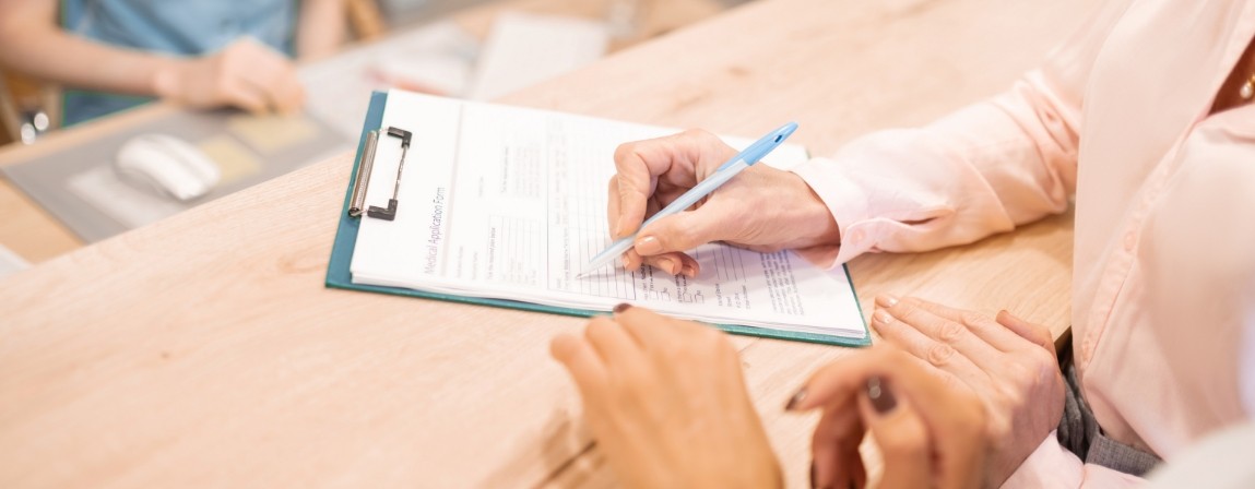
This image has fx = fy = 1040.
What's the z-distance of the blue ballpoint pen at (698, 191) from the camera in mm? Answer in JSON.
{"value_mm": 567}
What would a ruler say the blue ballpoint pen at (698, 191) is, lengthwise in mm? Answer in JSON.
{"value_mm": 145}
